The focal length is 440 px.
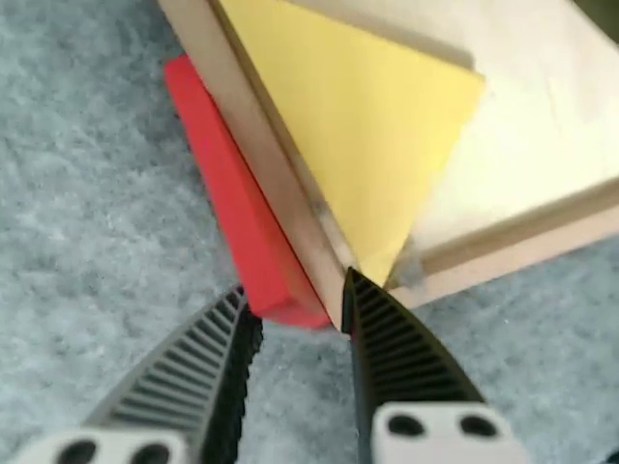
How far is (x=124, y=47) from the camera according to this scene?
93mm

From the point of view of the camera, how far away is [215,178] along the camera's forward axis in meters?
0.097

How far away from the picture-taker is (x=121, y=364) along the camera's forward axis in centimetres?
15.0

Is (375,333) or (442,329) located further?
(442,329)

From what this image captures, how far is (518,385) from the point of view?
16.4 cm

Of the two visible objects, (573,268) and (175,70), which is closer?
(175,70)

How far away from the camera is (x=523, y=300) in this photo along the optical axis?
0.139 meters

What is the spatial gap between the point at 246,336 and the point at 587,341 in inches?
4.74

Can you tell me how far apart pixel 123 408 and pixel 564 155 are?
0.116m

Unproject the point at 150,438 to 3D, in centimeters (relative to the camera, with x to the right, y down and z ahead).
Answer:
(-2.5, 3.4, 7.2)

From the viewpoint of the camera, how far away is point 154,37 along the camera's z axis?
0.092 meters

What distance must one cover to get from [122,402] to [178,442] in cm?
1.7

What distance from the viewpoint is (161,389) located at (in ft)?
0.281

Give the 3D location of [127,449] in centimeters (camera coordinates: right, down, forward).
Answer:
(-2.7, 3.5, 6.9)

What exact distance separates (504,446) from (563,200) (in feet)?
0.250

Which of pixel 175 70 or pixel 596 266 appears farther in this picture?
pixel 596 266

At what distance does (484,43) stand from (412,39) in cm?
1.6

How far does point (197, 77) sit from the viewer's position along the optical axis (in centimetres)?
9.4

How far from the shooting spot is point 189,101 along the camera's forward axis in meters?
0.094

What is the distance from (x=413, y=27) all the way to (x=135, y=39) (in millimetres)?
59

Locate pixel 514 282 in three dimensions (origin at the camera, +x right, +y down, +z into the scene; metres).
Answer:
(0.065, 0.017, 0.135)
